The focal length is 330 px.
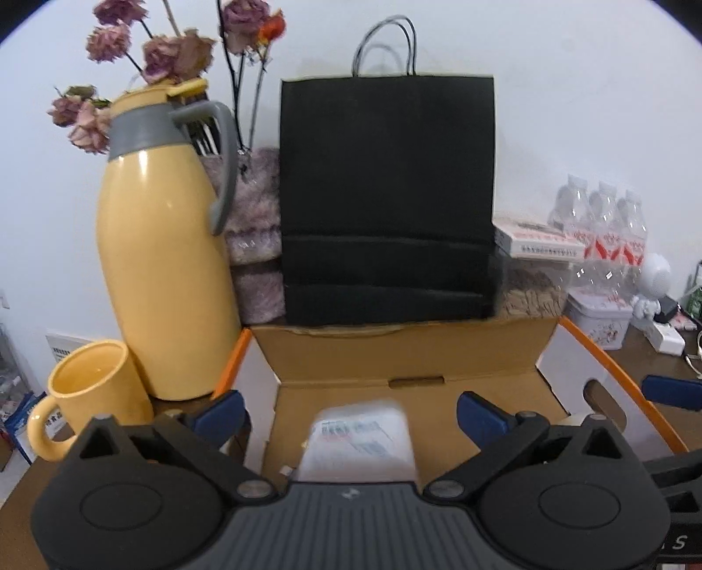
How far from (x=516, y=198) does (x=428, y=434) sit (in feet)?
1.218

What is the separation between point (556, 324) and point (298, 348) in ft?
0.905

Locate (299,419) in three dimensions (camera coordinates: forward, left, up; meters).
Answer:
(0.286, 0.048, -0.094)

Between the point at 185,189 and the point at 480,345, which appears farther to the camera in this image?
the point at 480,345

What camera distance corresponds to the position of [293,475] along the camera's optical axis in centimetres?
22.0

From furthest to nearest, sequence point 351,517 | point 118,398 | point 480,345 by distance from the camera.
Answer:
point 480,345, point 118,398, point 351,517

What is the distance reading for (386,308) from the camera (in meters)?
0.409

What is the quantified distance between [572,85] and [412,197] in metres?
0.355

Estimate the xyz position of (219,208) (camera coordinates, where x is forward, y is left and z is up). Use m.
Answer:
(0.258, 0.116, 0.095)

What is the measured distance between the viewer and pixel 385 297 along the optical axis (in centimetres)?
40.5

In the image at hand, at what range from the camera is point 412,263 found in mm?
382

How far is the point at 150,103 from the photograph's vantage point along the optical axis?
20.5 cm

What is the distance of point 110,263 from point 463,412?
1.012 feet

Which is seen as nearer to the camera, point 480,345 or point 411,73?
point 480,345

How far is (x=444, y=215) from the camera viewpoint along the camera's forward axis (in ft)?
1.140

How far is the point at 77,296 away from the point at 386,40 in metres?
0.910

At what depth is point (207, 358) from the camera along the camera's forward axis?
30.7 centimetres

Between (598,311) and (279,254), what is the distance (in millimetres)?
432

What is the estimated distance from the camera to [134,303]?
256mm

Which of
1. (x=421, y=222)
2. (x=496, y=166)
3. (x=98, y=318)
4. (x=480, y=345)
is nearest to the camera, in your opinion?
(x=480, y=345)

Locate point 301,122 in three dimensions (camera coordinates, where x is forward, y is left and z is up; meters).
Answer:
(0.330, 0.059, 0.228)

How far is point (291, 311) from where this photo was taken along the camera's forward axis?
430mm
